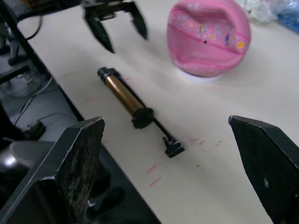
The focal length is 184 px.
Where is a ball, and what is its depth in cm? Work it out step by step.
Position in the image: (209, 35)
Endpoints: (166, 38), (250, 38)
Apparent span = 250 - 166 = 84 px
Real span: about 16.7 cm
Depth = focal length * real span / apparent span = 184 * 16.7 / 84 = 36.6 cm
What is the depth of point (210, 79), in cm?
40.8
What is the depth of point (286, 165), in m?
0.06
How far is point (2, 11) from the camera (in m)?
1.02
